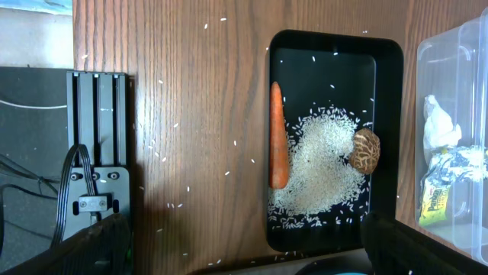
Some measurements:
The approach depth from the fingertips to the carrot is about 8.1 inches.
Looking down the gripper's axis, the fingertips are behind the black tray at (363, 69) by 11.4 inches.
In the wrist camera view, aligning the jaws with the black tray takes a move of 6.6 inches right and 0.2 inches up.
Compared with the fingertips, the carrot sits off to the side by 1.6 inches right.
